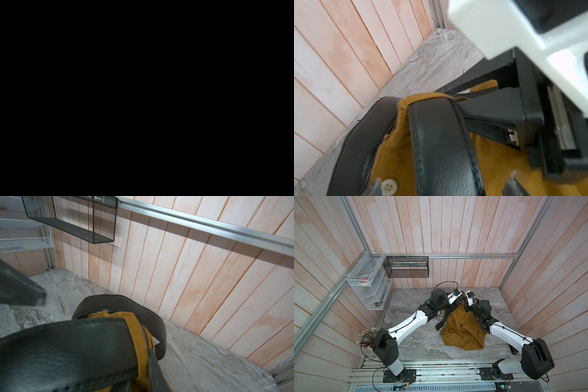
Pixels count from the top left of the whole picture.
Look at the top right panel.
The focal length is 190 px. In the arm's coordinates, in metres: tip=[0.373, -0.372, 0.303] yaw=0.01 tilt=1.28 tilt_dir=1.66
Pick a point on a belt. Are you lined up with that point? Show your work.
Belt: at (442, 141)
Where the gripper would land, going straight down: (443, 186)
Offset right in the picture: about 0.000 m
Offset up in the picture: about 0.020 m
Picture right, in the arm's axes = (cos(yaw), sin(yaw)) = (cos(0.01), sin(0.01)) = (1.000, 0.010)
Picture up, in the arm's axes = (-sin(yaw), cos(yaw)) = (-0.010, 1.000)
Move = offset right * picture right + offset up * picture up = 0.000 * (1.000, 0.010) + 0.020 * (-0.010, 1.000) = (0.000, 0.020) m
Goal = tip + move = (0.373, -0.372) + (0.000, 0.020) = (0.373, -0.352) m
Distance to move = sqrt(0.000^2 + 0.020^2) = 0.02000 m
Lined up (within 0.02 m)? 0.02000 >= 0.02, so no
